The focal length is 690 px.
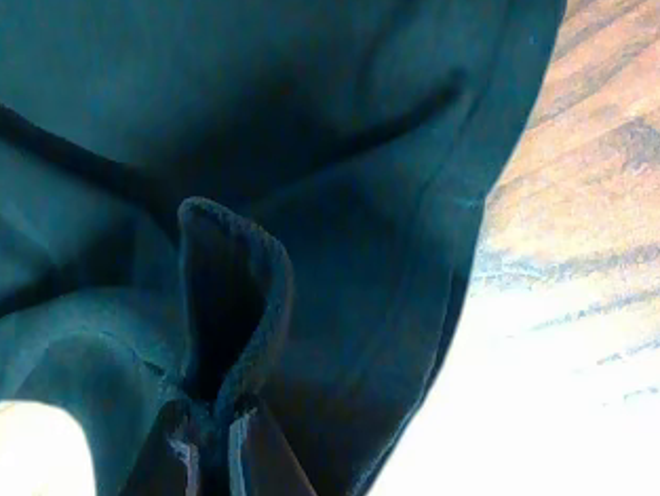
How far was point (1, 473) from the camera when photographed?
30.7 centimetres

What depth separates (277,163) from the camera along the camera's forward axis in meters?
0.273

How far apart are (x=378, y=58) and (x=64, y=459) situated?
223 mm

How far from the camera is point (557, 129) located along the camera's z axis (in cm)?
27.2

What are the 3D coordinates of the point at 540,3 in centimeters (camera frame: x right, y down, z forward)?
(7.6, -9.0, 26.1)

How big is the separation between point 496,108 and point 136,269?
0.510 ft

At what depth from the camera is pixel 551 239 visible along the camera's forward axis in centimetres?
27.7

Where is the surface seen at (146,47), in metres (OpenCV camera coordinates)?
(-0.076, -0.083, 0.271)

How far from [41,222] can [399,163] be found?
0.498 ft

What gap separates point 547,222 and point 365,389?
0.093 m

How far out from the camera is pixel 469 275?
11.05 inches

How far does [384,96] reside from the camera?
26.5cm

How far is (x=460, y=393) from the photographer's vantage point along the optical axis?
287 mm

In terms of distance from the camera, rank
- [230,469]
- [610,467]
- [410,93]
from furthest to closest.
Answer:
[610,467]
[410,93]
[230,469]

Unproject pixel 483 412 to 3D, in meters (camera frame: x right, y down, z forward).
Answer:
(0.058, 0.064, 0.288)

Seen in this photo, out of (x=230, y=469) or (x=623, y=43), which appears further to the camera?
(x=623, y=43)

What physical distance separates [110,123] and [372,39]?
0.112m

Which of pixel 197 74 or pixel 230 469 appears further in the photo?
pixel 197 74

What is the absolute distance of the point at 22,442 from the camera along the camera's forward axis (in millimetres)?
304

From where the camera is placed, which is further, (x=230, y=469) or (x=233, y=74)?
(x=233, y=74)

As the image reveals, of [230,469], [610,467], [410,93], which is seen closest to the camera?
[230,469]

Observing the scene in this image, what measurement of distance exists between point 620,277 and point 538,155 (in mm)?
54

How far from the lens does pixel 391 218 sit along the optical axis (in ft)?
0.885
